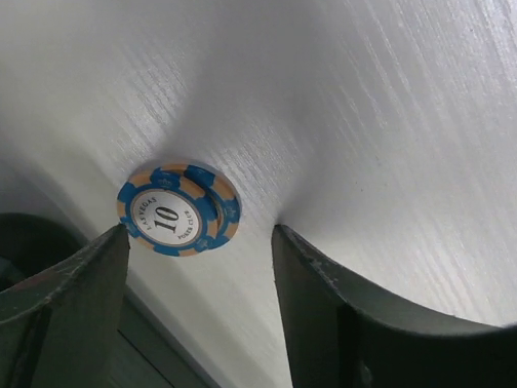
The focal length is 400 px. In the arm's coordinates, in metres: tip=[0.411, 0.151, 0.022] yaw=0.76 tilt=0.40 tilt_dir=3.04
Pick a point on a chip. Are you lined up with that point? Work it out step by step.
Chip: pixel (166, 211)
Where the gripper would land: (201, 233)
Error right in the image ≈ -0.014 m
Error up in the image ≈ 0.007 m
Image right, in the arm's axes = (cos(yaw), sin(yaw)) = (cos(0.76), sin(0.76)) = (0.725, 0.689)
Image up, in the arm's axes = (-sin(yaw), cos(yaw)) = (-0.689, 0.725)
Move = error right * image right + error up * image up = -0.014 * (0.725, 0.689) + 0.007 * (-0.689, 0.725) = (-0.015, -0.005) m
Goal = tip + move = (0.411, 0.151) + (-0.015, -0.005) = (0.396, 0.146) m
Length of the move = sqrt((-0.015)^2 + (-0.005)^2) = 0.016 m
Lined up (within 0.02 m)? 0.016 < 0.02, so yes
